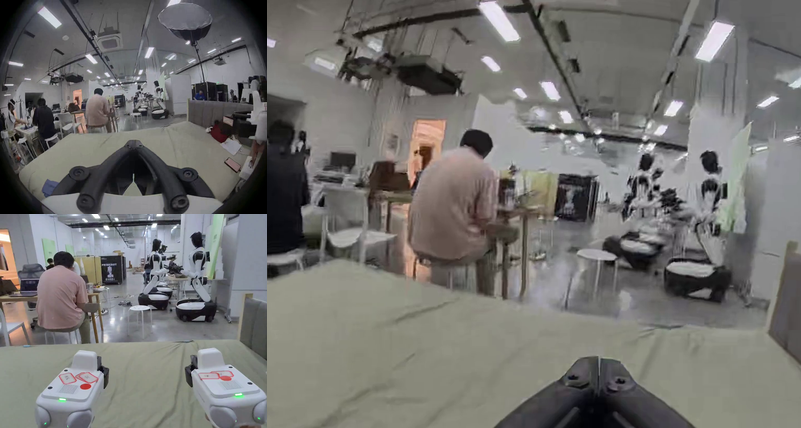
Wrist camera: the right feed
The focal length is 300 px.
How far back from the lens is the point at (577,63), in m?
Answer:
7.534 metres
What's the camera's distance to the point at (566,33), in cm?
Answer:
650.5 centimetres
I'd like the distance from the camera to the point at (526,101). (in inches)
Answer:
328.6 inches
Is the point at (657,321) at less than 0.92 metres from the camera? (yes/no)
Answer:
no
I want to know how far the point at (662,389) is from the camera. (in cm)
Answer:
58.1 centimetres
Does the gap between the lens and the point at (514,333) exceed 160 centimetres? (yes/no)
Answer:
no
